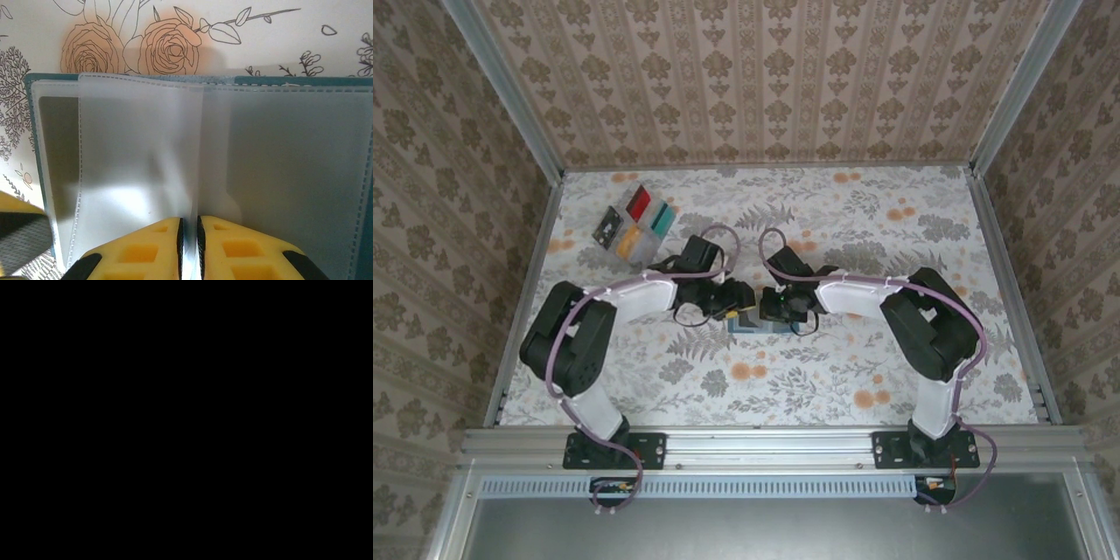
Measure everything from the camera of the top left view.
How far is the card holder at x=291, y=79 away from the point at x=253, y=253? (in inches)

2.1in

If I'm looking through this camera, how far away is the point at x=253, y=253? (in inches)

2.7in

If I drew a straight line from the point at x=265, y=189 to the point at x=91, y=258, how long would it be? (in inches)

2.2in

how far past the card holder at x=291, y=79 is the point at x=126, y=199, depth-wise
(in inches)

1.2in

